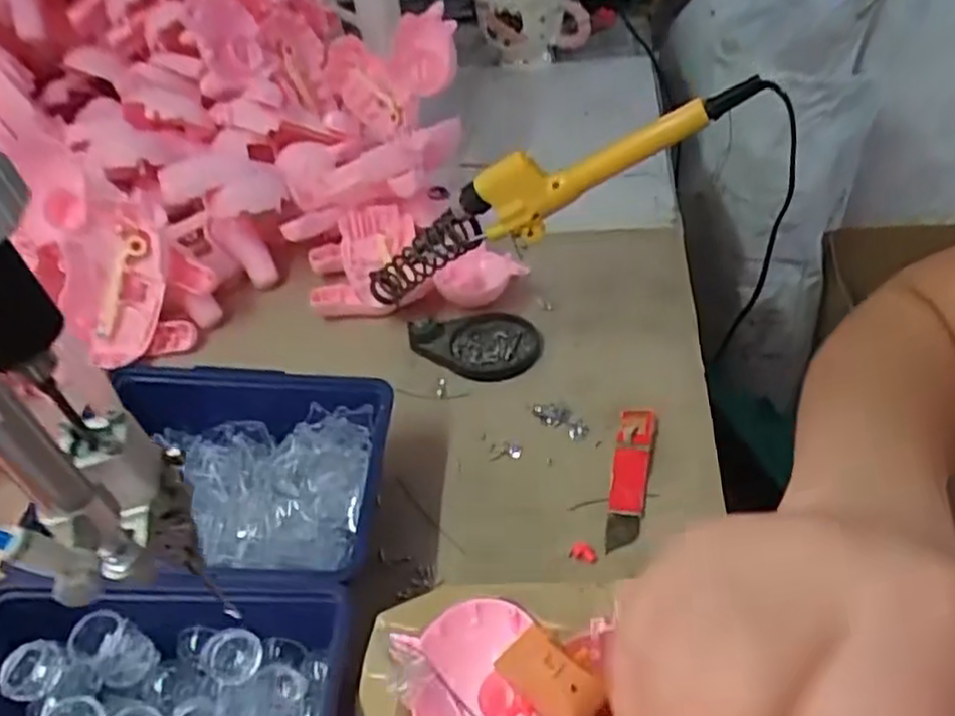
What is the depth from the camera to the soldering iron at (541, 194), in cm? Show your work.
Edges: (372, 293), (761, 80)
Real size across the line of sight ≈ 26.7 cm
Size in pixels = √((761 - 372)² + (293 - 80)²) = 443 px
Focal length ≈ 740 px
Distance from the camera = focal length · real size / size in pixels = 740 · 26.7 / 443 = 44.6 cm
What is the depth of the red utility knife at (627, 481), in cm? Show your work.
Edges: (637, 410), (617, 550)
Real size across the line of sight ≈ 8.7 cm
Size in pixels = √((637 - 617)² + (550 - 410)²) = 141 px
Distance from the camera = focal length · real size / size in pixels = 740 · 8.7 / 141 = 45.7 cm
